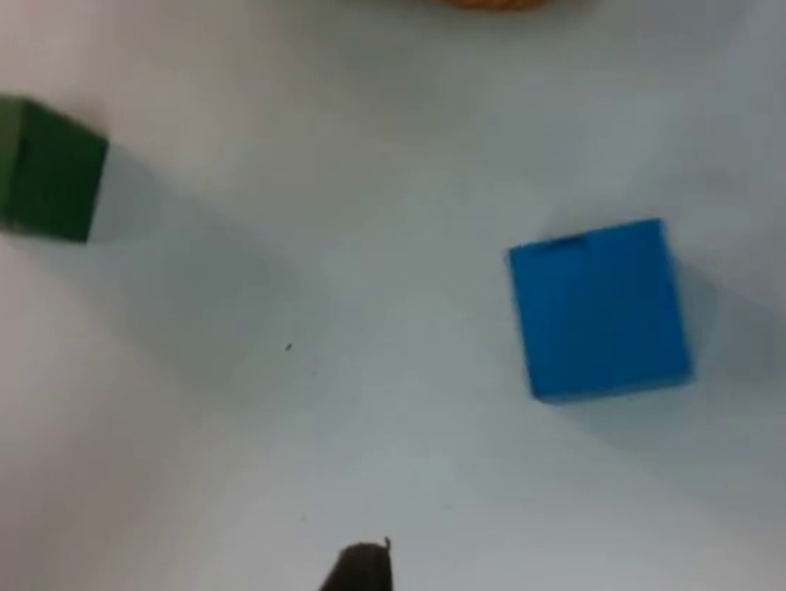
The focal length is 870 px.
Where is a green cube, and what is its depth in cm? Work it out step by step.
Location: (37, 165)
Edge pixels: (23, 234), (43, 105)
Size in the image = √((43 - 23)² + (234 - 105)²) = 131 px
True size ≈ 5.1 cm
Distance from the camera = focal length · true size / size in the image = 870 · 5.1 / 131 = 33.9 cm
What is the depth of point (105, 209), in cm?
37.4
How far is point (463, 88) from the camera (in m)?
0.340
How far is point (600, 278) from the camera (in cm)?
26.8
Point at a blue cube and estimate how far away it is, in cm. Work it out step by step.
Location: (599, 306)
Edge pixels: (584, 233), (614, 394)
Size in the image = √((614 - 584)² + (394 - 233)²) = 164 px
True size ≈ 5.1 cm
Distance from the camera = focal length · true size / size in the image = 870 · 5.1 / 164 = 27.1 cm
